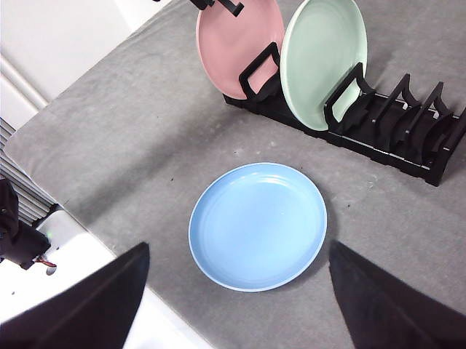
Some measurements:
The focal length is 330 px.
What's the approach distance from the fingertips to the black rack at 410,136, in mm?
315 millimetres
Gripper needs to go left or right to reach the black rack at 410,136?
Right
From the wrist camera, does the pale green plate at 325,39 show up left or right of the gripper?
Right
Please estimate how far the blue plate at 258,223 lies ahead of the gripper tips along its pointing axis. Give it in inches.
12.4 inches
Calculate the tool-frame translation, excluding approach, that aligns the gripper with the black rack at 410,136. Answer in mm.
224 millimetres right / 39 millimetres down
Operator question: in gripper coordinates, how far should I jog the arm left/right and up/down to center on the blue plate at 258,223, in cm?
2.8 centimetres right / 16.9 centimetres down
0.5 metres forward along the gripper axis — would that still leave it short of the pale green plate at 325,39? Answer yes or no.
No
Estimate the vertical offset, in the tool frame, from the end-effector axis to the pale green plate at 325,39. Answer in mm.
81 millimetres up
